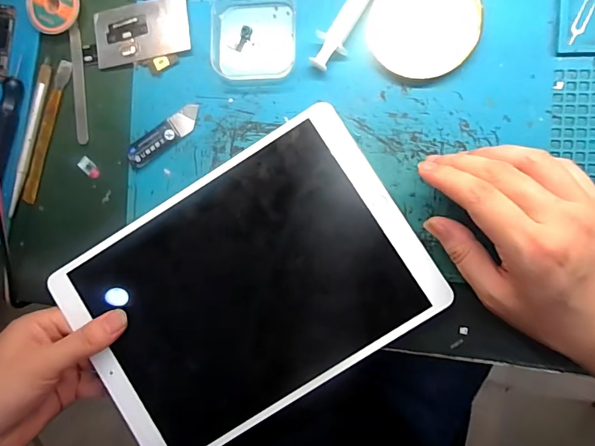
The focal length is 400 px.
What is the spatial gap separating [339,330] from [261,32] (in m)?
0.23

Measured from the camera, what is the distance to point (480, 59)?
0.950ft

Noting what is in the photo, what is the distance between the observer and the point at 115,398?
0.28m

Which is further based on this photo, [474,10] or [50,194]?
[50,194]

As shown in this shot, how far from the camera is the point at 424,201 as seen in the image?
294mm

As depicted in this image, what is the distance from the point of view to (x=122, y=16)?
319 millimetres

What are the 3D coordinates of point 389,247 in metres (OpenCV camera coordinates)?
(0.066, 0.018, 0.290)

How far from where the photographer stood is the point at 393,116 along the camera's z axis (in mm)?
299

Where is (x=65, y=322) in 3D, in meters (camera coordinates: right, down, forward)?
(-0.172, 0.074, 0.287)

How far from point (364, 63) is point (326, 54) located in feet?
0.10

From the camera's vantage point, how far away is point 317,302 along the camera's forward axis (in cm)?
29.0

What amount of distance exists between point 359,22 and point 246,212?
0.520 feet

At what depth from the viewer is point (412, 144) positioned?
0.973 ft

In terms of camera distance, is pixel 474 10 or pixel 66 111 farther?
pixel 66 111

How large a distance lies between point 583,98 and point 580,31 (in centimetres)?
4.6

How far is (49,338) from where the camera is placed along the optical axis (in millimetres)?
273

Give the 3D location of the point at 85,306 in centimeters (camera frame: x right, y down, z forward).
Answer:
(-15.8, 6.2, 28.9)

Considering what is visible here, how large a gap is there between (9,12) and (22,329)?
0.26 m

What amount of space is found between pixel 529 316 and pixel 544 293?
0.02m

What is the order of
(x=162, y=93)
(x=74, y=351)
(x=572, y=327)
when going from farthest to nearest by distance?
(x=162, y=93) > (x=74, y=351) > (x=572, y=327)

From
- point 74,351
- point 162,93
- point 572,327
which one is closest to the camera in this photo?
point 572,327

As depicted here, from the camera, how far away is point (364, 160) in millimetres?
294

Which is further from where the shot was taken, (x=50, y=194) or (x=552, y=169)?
(x=50, y=194)
